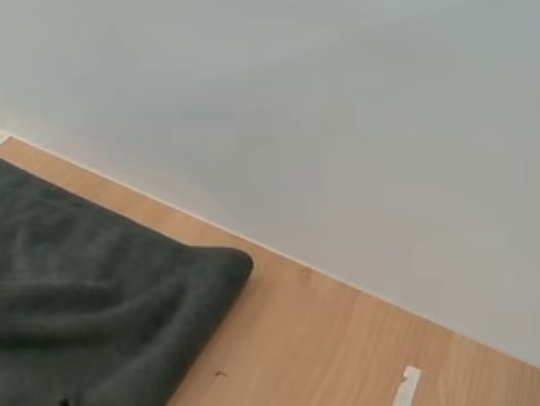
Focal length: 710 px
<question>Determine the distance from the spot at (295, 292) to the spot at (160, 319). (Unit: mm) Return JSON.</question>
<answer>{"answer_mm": 123}</answer>
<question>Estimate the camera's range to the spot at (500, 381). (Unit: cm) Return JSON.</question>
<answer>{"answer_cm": 58.2}</answer>
